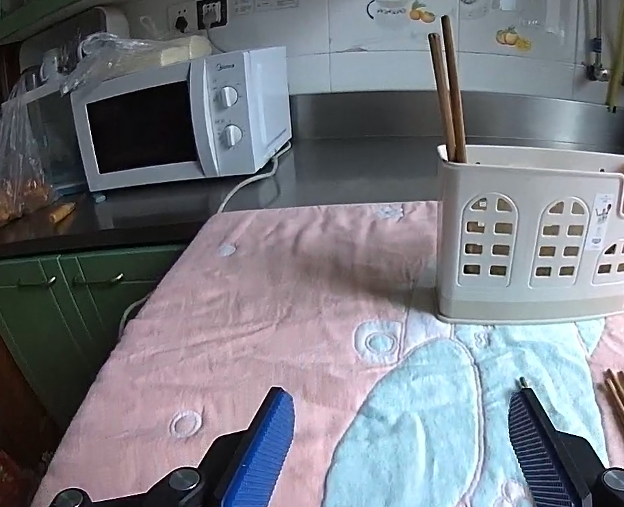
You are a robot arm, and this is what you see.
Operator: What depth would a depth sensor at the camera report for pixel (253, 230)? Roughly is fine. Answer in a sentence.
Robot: Looking through the camera, pixel (253, 230) is about 57 cm away.
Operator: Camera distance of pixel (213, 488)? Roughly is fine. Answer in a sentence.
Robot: From the lens, pixel (213, 488) is about 7 cm away.
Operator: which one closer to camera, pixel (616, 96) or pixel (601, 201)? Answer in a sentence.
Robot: Of pixel (601, 201) and pixel (616, 96), the one nearer the lens is pixel (601, 201).
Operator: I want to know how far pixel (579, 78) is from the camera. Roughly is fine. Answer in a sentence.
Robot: The camera is separated from pixel (579, 78) by 92 cm.
